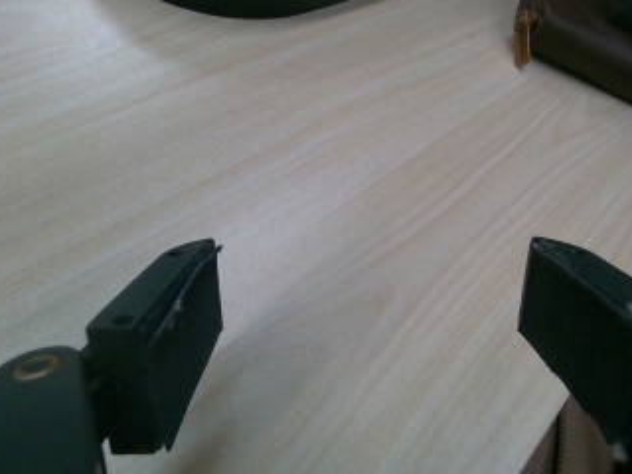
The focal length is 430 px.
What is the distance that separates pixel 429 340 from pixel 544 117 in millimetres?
154

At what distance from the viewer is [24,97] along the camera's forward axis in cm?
16.2

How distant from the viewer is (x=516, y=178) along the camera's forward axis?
202mm

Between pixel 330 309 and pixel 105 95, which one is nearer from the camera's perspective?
pixel 330 309

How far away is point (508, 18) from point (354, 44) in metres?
0.12

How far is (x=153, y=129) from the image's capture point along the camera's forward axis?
0.17 metres

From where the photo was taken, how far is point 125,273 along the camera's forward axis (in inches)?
5.50

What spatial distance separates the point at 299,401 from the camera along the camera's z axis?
13.3cm

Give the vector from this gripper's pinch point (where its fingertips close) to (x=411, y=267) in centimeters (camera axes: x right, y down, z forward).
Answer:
(2.4, 0.4, 5.2)

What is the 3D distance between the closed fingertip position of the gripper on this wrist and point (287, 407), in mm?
53

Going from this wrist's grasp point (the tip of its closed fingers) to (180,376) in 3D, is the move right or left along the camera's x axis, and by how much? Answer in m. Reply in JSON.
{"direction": "left", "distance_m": 0.038}

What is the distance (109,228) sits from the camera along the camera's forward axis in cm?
14.6

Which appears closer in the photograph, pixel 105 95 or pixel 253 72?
pixel 105 95

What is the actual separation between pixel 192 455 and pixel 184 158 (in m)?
0.10

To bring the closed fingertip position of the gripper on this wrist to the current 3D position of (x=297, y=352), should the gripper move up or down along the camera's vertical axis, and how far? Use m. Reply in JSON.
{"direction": "down", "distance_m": 0.030}

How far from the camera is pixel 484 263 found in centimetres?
17.3

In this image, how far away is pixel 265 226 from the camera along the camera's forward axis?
0.16 metres

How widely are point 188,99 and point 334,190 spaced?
0.235 ft

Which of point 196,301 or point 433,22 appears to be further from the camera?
point 433,22

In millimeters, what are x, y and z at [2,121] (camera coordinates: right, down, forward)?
(-111, -41, 155)

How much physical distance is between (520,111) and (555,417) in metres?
0.15

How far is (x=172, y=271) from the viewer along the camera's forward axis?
0.271 ft

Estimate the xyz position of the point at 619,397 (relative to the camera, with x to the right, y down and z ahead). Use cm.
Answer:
(5.0, 2.7, 6.9)

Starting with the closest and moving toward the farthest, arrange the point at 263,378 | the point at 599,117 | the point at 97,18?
the point at 263,378 < the point at 97,18 < the point at 599,117

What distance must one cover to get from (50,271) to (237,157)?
2.99 inches

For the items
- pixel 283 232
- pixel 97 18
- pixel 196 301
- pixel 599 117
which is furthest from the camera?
pixel 599 117

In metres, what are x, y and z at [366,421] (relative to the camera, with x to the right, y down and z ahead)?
(0.016, 0.058, 0.134)
